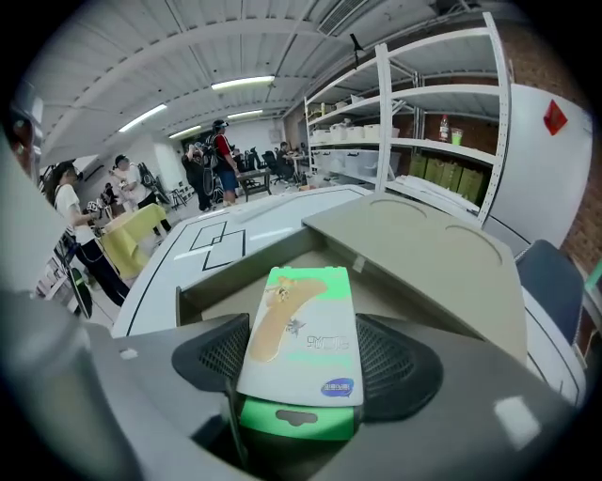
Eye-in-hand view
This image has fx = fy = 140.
Comparing the open tan cardboard container at [413, 245] and the small white-and-green package at [301, 320], the smaller distance from the camera belongs to the small white-and-green package.
By my estimate, the surface at [432, 268] is 10.5 cm from the camera.
The z-distance from the camera to the surface at [340, 215] is 18.4 cm.
